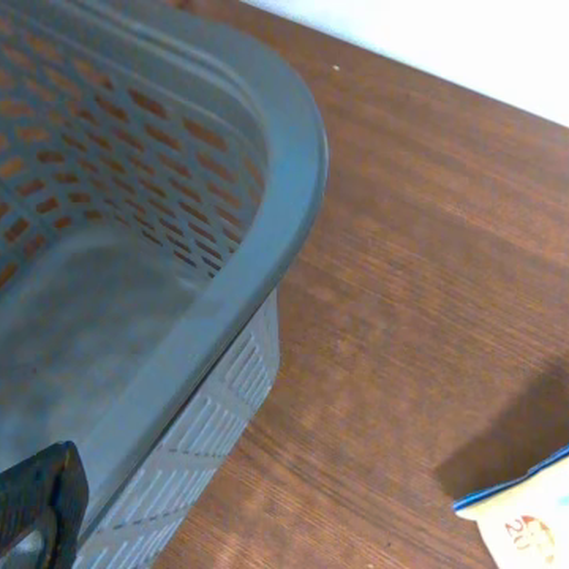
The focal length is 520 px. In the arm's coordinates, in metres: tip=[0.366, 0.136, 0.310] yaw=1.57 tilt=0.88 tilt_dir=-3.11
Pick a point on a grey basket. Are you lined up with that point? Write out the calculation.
Grey basket: at (81, 139)
Going straight down, the gripper lands at: (353, 502)
Offset right in the picture ≈ -0.181 m
Offset up in the picture ≈ 0.217 m
Picture right, in the arm's axes = (cos(yaw), sin(yaw)) = (cos(1.57), sin(1.57)) = (0.001, 1.000)
Picture up, in the arm's axes = (-sin(yaw), cos(yaw)) = (-1.000, 0.001)
Move = offset right * picture right + offset up * picture up = -0.181 * (0.001, 1.000) + 0.217 * (-1.000, 0.001) = (-0.217, -0.181) m
Target = tip + move = (0.366, 0.136) + (-0.217, -0.181) = (0.149, -0.045) m
Distance to move = sqrt((-0.217)^2 + (-0.181)^2) = 0.283 m
Lined up (within 0.02 m)? 0.283 >= 0.02, so no
